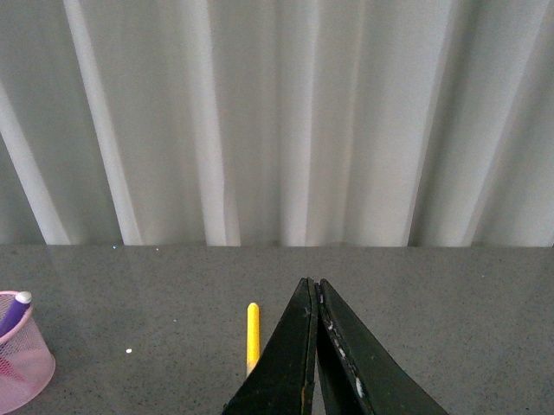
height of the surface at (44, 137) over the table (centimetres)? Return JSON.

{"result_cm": 20.4}

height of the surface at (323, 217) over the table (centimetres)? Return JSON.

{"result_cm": 4.7}

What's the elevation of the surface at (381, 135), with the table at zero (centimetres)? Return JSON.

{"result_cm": 20.5}

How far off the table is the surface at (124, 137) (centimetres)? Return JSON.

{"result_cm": 20.7}

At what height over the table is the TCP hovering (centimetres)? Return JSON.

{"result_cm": 29.0}

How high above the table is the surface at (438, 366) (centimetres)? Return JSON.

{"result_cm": 0.0}

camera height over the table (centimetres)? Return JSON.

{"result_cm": 35.8}

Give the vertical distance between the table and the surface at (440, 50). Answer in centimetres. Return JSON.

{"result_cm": 33.1}

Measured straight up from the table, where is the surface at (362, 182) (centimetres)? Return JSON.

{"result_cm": 11.4}

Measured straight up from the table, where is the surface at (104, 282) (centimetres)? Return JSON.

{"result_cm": 0.0}

